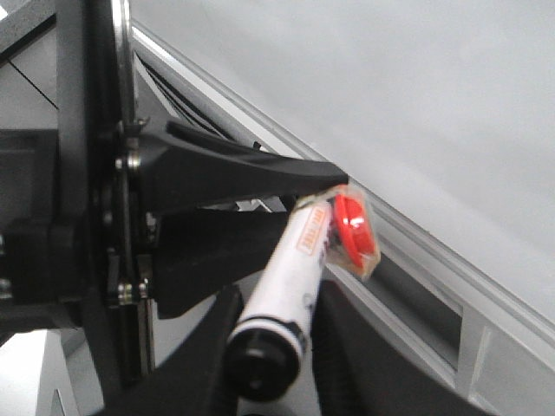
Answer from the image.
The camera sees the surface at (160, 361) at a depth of 8 cm.
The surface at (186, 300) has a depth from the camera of 15 cm.
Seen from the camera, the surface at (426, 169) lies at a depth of 23 cm.
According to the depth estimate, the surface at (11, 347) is 45 cm from the camera.
